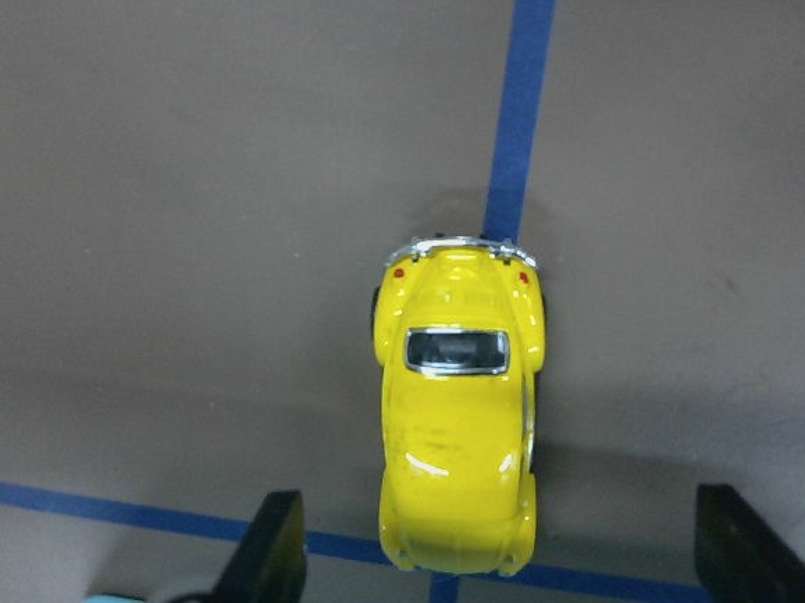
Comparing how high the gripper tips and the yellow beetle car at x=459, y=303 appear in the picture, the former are lower.
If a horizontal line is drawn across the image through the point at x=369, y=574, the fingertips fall above it.
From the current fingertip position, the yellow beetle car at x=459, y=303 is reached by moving 0.01 m left, 0.05 m up and 0.01 m forward.
